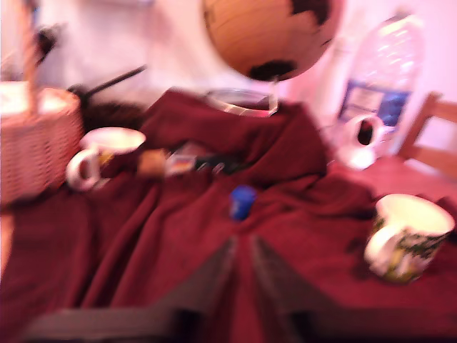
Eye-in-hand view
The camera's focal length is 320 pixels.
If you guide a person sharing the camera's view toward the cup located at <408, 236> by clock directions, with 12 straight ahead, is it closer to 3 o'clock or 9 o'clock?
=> 3 o'clock.
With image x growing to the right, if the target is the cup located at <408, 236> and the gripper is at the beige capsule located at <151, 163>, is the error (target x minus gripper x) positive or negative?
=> Positive.
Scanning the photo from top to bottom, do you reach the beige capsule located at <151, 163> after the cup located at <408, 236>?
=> No.
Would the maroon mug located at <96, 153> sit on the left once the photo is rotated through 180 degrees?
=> No.
